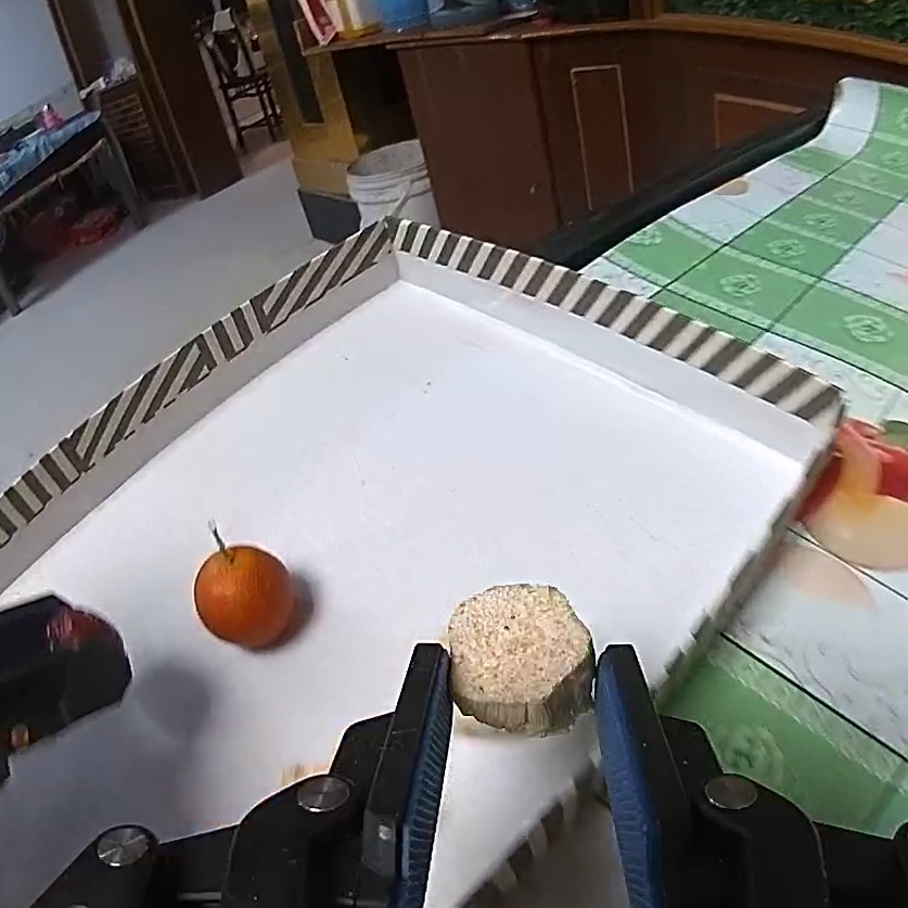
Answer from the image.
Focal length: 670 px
(1) width of the beige cake-like chunk at (520, 649) in cm?
Solution: About 2.5 cm across.
(2) What's the z-distance of the orange at (243, 590) from the camera in cm?
Solution: 18.4 cm.
